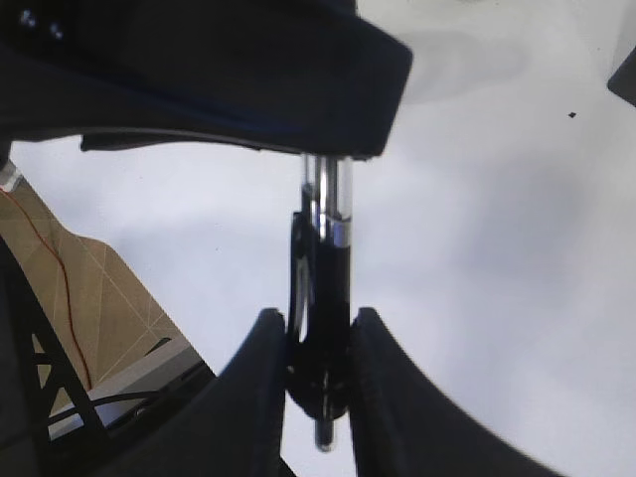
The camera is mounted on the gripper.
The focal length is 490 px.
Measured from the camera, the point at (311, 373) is eleven centimetres away.
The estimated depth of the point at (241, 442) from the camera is seven centimetres.
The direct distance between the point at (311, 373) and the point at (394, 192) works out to thirty centimetres.
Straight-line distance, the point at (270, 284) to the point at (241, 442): thirty-five centimetres.
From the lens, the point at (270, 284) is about forty-two centimetres away.
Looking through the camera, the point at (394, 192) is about forty centimetres away.
